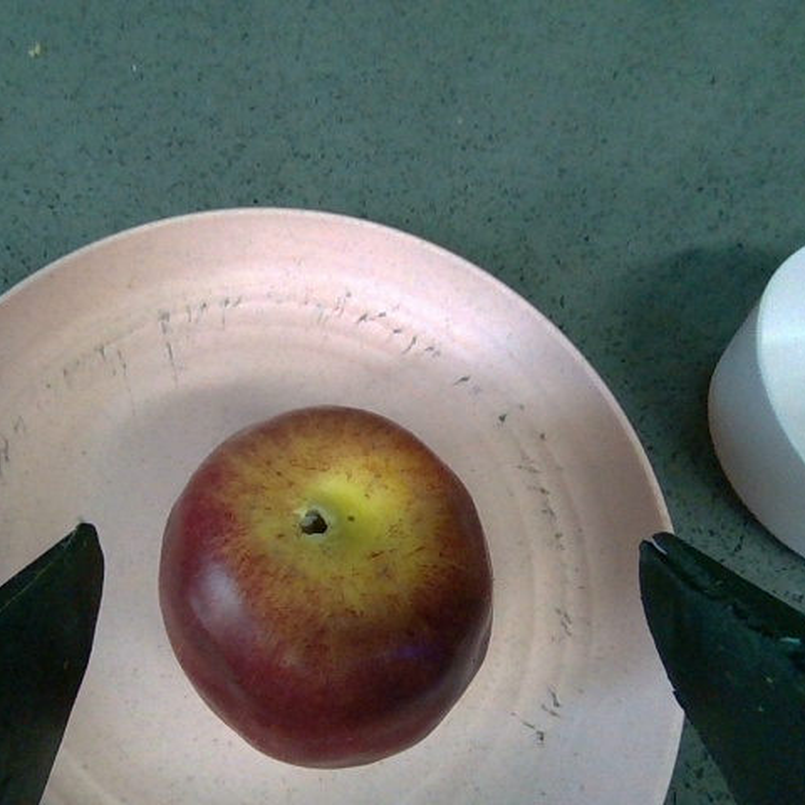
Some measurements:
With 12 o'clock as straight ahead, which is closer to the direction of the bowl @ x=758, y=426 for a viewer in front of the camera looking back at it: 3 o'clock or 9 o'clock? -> 9 o'clock
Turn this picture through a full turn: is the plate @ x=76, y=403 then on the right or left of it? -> left
